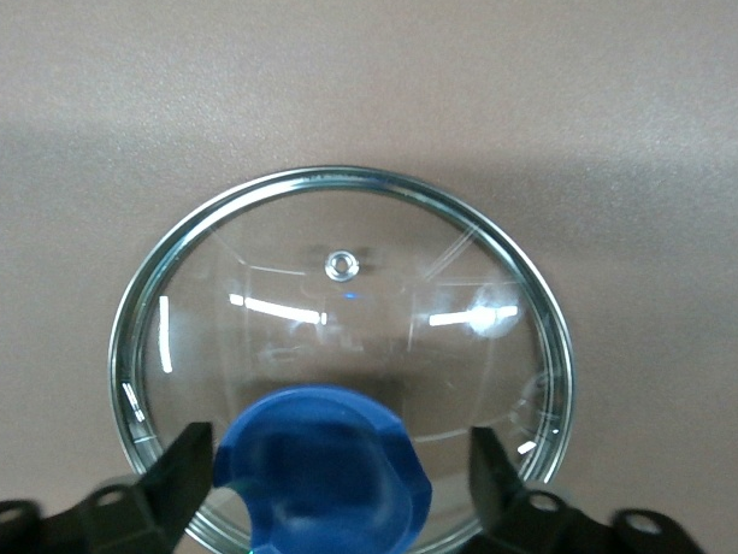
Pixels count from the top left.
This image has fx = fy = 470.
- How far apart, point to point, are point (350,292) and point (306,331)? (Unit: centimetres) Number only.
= 2.3
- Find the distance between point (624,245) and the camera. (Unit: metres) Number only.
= 0.166
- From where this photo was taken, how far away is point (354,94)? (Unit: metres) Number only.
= 0.157
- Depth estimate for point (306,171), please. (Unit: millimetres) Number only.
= 161
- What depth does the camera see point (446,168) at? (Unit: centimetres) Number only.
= 16.1
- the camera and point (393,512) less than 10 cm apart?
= No.
